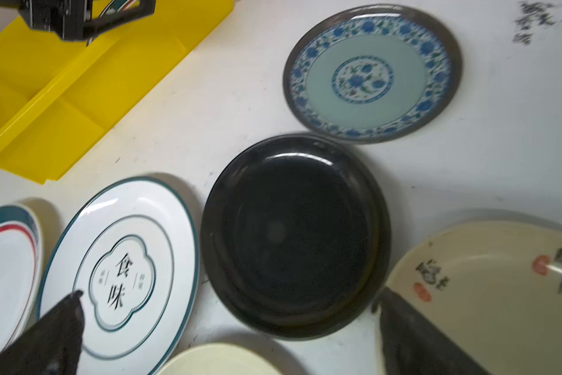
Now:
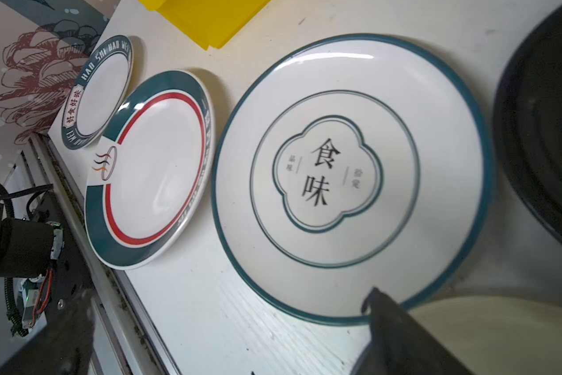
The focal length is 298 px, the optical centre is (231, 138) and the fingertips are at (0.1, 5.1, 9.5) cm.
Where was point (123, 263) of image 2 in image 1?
out of view
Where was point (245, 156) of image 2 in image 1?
[68, 277]
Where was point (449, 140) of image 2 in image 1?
[186, 246]
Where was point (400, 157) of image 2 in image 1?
[165, 261]
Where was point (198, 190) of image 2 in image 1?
[23, 317]
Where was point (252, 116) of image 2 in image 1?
[73, 243]
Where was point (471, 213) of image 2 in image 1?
[188, 294]
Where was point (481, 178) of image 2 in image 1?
[194, 269]
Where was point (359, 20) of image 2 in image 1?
[151, 162]
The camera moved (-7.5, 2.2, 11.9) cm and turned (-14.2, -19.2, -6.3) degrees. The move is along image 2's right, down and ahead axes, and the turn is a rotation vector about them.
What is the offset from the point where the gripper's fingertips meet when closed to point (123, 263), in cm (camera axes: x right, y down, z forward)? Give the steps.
Match in image 1: out of view, so can't triangulate
Estimated depth ≈ 27.7 cm
Right of the camera ≈ -10.1 cm
Down from the camera ≈ 10.8 cm
From the fingertips = (right, down, depth) − fingertips = (-10.1, 10.8, 27.7) − (0.1, 5.1, 9.5) = (-10.2, 5.7, 18.2) cm
Between the fingers? no
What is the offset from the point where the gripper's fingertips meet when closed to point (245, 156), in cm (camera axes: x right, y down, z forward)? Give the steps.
Match in image 1: (68, 277)
Lens distortion: small
Without the rotation = (68, 277) rotated by (14.2, 19.2, 6.3) degrees = (180, 174)
Disparity in x = 180 − 245 = -65 px
Pixels from centre = 180 − 231 = -51 px
Depth = (focal length × move right − pixels from centre × move ahead) / disparity = (298 × (-7.5) − (-51) × 11.9) / (-65) = (-2235 − (-606.9)) / (-65) = -1628.1 / (-65) = 25.0 cm
Right of the camera = (x − centre x) × depth / focal length = (245 − 231) × 25.0 / 298 = 1.2 cm
Down from the camera = (y − centre y) × depth / focal length = (156 − 138) × 25.0 / 298 = 1.5 cm
From the fingertips = (right, down, depth) − fingertips = (1.2, 1.5, 25.0) − (0.1, 5.1, 9.5) = (1.1, -3.6, 15.5) cm
Between the fingers? no
